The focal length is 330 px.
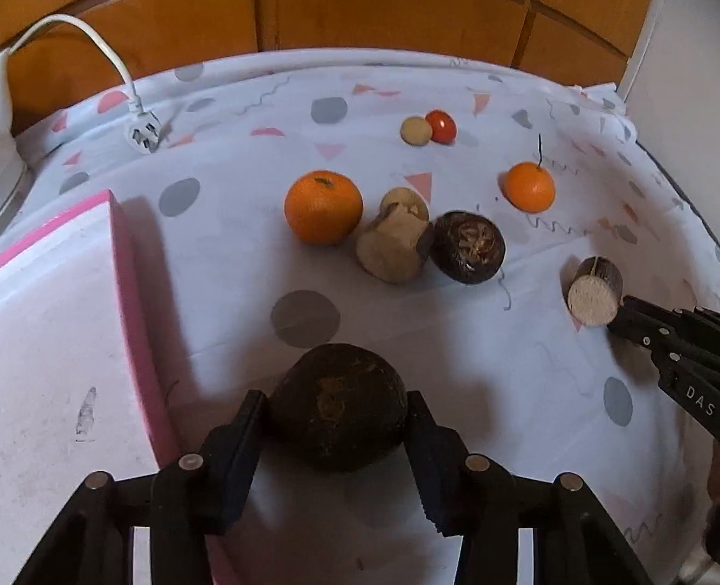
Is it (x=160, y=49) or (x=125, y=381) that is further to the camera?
(x=160, y=49)

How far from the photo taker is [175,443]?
10.2 cm

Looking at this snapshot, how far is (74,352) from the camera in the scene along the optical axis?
117 mm

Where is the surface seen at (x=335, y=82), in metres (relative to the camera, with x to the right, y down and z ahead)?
(-0.021, -0.223, 0.300)

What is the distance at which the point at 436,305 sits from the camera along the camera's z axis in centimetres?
16.3

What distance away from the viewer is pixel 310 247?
172mm

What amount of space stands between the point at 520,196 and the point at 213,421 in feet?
0.78

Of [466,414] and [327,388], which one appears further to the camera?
[466,414]

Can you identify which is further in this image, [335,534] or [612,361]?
[612,361]

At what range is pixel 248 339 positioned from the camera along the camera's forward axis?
0.14 metres

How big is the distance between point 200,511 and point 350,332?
0.330 ft

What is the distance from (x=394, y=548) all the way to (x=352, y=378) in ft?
0.23

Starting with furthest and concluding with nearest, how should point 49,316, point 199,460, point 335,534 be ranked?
point 49,316 > point 335,534 > point 199,460

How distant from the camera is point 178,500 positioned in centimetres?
5.5

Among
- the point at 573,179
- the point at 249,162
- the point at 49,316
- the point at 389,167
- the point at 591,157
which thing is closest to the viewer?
the point at 49,316

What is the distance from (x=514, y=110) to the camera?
0.31 meters

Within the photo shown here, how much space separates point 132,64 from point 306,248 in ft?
1.04

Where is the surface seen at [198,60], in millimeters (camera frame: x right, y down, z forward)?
(-170, -261, 266)

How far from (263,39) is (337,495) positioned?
1.357ft

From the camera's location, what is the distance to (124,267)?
4.97 inches

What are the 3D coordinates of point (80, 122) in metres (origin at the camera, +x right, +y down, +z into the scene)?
(-0.289, -0.189, 0.221)

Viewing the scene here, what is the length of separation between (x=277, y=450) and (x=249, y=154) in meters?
0.19

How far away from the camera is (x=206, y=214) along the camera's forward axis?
17.5cm
